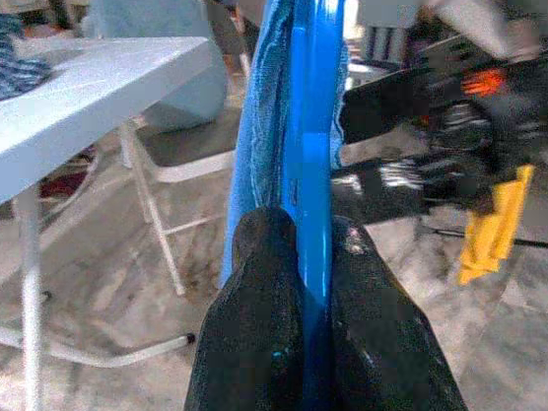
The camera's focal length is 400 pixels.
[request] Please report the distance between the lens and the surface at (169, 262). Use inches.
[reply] approx. 45.8 in
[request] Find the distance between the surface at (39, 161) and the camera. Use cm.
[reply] approx. 38.4 cm
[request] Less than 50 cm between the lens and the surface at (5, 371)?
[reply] no
